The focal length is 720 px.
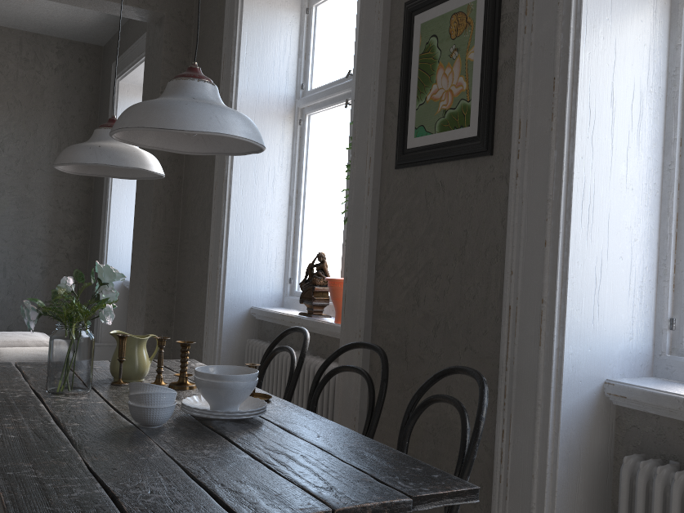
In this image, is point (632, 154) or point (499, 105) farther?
point (499, 105)

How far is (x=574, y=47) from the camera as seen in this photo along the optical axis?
6.36 ft

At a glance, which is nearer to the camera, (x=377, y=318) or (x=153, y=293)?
(x=377, y=318)

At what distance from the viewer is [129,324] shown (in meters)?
5.12

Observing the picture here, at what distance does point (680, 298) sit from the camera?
2.07 meters

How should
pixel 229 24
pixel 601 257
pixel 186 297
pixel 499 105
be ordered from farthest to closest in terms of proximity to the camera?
pixel 186 297 → pixel 229 24 → pixel 499 105 → pixel 601 257

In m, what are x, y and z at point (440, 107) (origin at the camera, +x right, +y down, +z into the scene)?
(0.33, -0.50, 2.44)

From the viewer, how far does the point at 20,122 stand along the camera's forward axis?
718cm

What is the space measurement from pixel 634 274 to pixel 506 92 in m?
0.65

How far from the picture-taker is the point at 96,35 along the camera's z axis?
283 inches

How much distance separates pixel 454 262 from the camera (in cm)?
234

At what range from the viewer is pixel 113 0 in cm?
464

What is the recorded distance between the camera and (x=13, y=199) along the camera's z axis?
716 cm

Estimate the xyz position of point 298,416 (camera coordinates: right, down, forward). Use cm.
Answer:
(-13, 47, 212)

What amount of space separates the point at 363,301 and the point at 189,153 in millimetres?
1023

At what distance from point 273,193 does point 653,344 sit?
2.58 m

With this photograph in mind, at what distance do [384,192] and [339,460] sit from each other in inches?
50.2

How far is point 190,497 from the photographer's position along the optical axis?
136cm

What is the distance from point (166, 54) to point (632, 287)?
12.1ft

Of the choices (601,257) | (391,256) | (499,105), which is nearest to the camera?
(601,257)

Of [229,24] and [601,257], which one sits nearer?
[601,257]

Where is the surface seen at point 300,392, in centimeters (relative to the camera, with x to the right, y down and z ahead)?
(-20, 65, 347)

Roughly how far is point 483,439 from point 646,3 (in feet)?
4.45
